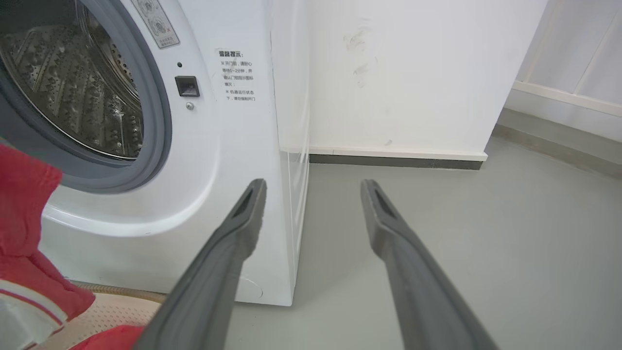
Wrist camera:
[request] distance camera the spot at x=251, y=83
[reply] Somewhere near 24 centimetres.
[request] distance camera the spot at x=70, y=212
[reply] Somewhere near 41 centimetres.
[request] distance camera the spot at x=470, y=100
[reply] Somewhere near 81 centimetres.
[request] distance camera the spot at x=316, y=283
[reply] Somewhere near 58 centimetres.
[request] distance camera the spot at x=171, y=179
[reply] Somewhere near 35 centimetres.
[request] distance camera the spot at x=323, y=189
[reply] Somewhere near 88 centimetres.
